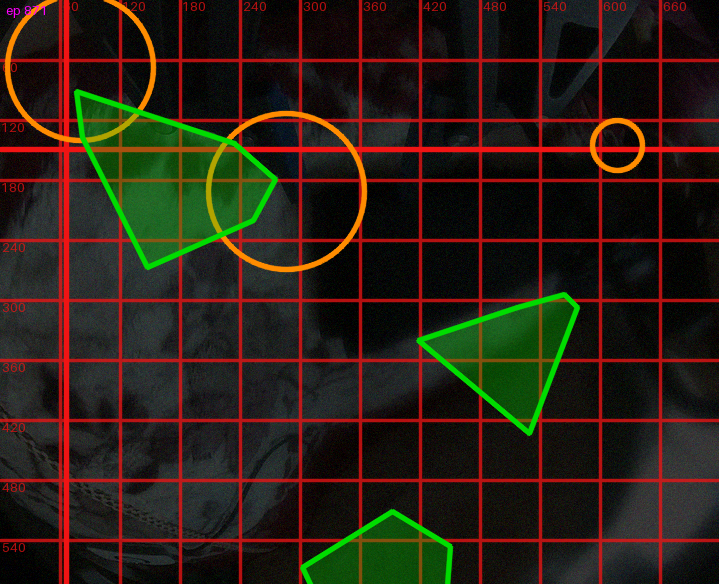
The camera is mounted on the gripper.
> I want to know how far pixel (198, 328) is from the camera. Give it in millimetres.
124
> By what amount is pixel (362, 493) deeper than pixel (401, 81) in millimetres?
182
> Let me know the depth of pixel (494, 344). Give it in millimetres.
355
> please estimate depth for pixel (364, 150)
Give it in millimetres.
146
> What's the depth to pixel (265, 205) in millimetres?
139
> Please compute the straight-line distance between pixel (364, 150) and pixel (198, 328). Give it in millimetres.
131
